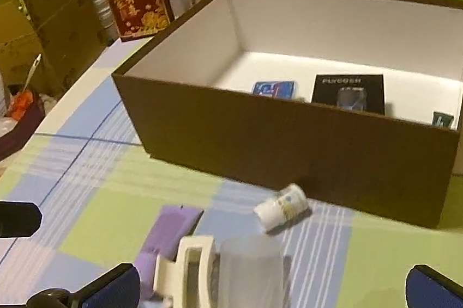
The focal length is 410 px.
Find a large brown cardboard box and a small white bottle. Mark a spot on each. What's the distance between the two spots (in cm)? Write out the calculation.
Large brown cardboard box: pixel (185, 87), depth: about 35.1 cm
Small white bottle: pixel (288, 205), depth: about 36.4 cm
Difference in the image plane: about 14.0 cm
Depth difference = 36.4 - 35.1 = 1.3 cm
Distance = sqrt(difference in the image plane^2 + depth difference^2) = sqrt(14.0^2 + 1.3^2) = 14.1 cm
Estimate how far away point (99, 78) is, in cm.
62.8
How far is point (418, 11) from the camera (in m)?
0.44
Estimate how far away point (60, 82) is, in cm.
117.2
